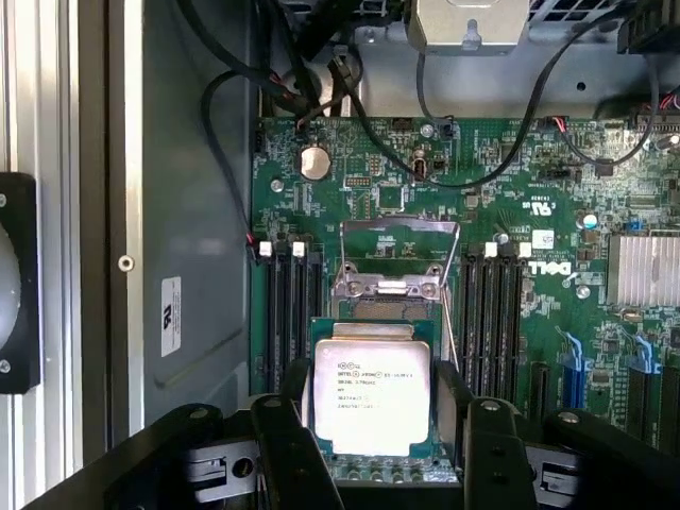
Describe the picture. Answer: A black gripper holds a silver processor over a green Dell motherboard inside an open metal computer case.
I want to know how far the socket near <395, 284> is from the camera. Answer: 26.1 cm
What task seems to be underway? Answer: Installing or removing a CPU
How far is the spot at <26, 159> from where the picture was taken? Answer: 30.1 cm
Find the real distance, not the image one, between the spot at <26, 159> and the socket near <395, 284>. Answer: 28.1 cm
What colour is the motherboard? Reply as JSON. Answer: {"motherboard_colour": "green"}
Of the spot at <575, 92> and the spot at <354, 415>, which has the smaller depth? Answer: the spot at <354, 415>
